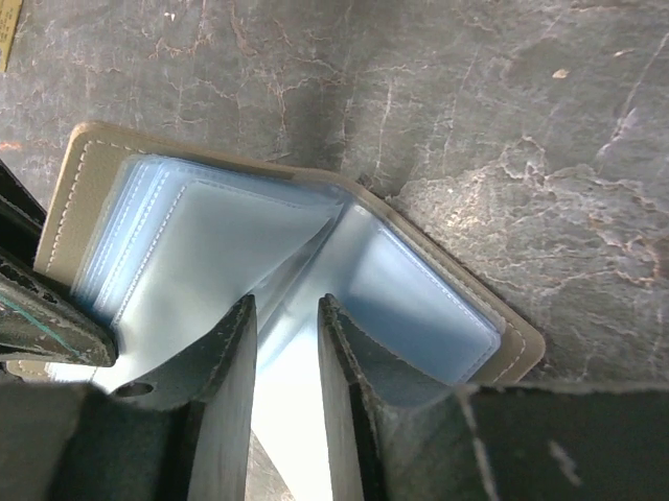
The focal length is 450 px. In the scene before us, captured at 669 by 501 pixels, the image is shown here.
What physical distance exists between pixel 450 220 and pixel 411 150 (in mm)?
25

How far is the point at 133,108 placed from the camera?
23.2cm

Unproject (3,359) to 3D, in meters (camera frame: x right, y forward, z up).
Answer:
(-0.098, 0.125, -0.033)

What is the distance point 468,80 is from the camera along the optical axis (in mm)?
131

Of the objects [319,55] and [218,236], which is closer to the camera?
[218,236]

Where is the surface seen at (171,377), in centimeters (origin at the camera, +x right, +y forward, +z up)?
(-2.9, 7.8, -2.3)

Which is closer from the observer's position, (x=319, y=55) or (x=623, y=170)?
(x=623, y=170)

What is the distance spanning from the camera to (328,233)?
0.483 ft

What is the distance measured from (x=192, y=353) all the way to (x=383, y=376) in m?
0.039

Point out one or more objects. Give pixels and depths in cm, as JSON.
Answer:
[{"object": "plastic sleeves", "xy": [237, 219], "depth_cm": 12.4}]

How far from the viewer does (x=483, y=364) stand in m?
0.125

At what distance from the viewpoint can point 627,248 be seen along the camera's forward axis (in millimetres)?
111

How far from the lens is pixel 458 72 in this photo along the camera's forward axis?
0.133m

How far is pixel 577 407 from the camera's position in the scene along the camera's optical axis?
0.035 m

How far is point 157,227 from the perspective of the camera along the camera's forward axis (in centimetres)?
11.5

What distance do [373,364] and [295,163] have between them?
0.323 feet

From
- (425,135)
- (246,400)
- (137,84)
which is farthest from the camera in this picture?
(137,84)

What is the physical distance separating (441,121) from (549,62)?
3.0 cm
